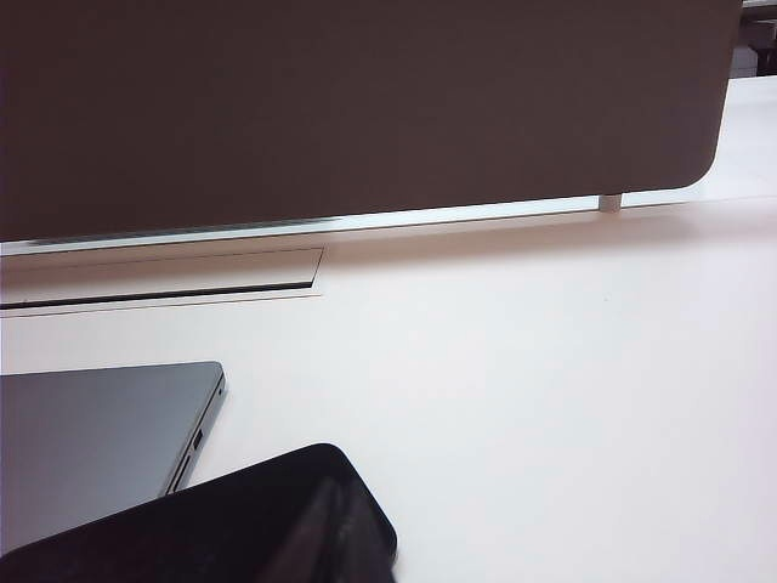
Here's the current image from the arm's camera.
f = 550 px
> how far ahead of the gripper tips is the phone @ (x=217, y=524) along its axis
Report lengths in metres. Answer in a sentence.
Only counting the approach direction, the phone @ (x=217, y=524) is forward of the fingertip plane by 0.101 metres.
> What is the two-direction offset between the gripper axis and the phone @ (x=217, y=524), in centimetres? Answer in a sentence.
To center the phone @ (x=217, y=524) on the tool axis, the gripper moves 7.6 centimetres to the left and 14.8 centimetres down.
